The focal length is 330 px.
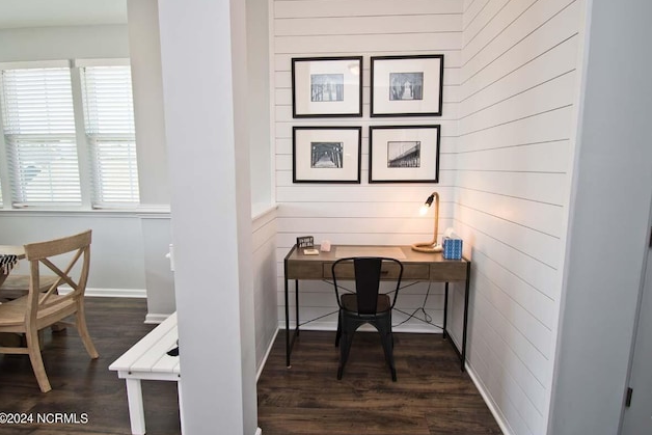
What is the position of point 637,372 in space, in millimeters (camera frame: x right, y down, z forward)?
(1286, 637, 1344)

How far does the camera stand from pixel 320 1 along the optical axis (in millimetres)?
2528

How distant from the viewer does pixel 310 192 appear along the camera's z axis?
107 inches

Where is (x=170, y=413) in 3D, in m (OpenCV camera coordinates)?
(-0.89, 1.13, 1.89)

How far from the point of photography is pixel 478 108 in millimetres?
2180

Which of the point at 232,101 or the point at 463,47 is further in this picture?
the point at 463,47

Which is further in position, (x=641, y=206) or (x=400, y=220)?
(x=400, y=220)

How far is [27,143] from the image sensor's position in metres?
3.58

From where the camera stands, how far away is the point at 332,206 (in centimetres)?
273

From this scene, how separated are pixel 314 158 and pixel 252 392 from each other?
1741mm

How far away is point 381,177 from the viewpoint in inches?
105

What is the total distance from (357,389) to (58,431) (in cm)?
166

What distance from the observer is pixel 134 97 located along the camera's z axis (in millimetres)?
2809

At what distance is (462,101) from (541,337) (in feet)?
5.75

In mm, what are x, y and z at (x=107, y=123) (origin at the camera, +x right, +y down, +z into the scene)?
(-2322, -1005, 3479)

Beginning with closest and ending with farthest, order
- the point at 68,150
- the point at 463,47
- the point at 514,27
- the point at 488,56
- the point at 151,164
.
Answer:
the point at 514,27 → the point at 488,56 → the point at 463,47 → the point at 151,164 → the point at 68,150

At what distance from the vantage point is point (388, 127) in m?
2.60

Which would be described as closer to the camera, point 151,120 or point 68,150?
point 151,120

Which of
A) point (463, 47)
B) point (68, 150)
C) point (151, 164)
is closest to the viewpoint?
point (463, 47)

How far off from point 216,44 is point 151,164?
6.75 ft

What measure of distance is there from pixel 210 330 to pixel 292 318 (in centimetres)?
156

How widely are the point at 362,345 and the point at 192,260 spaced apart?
1742 mm

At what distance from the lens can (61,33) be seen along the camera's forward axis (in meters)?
3.39
